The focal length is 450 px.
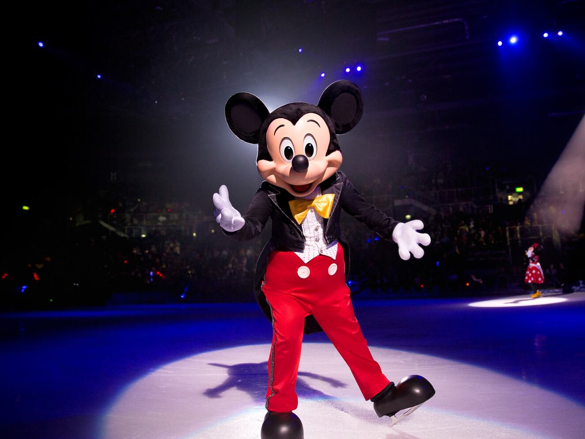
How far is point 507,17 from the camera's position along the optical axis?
9655 mm

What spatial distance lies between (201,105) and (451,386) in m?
11.2

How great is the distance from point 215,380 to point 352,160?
14.9 m

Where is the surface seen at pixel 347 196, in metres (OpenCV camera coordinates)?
(0.28, -0.11, 2.27)

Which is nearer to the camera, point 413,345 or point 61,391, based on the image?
point 61,391

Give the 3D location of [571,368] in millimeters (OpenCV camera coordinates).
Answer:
(1699, 912, 2672)

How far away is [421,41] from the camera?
11.6m

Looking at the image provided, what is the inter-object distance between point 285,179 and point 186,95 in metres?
10.6

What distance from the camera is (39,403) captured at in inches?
99.2

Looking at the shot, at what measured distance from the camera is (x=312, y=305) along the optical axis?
2021 millimetres

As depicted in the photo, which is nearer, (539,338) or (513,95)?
(539,338)

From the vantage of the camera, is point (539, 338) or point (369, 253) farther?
point (369, 253)

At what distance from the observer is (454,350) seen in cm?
355

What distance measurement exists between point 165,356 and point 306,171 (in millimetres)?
2567

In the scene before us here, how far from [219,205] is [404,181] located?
1464 cm

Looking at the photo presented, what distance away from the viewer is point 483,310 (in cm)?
677

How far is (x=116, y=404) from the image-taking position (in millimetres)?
2427

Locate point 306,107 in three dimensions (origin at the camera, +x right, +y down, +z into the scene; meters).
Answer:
(0.07, -0.54, 2.19)

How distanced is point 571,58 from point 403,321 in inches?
405

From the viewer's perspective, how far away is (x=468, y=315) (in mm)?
6119

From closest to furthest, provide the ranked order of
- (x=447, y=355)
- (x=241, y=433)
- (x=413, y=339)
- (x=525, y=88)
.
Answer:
(x=241, y=433)
(x=447, y=355)
(x=413, y=339)
(x=525, y=88)

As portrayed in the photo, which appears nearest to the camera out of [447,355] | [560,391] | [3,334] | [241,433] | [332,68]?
[241,433]

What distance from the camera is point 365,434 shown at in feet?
5.85
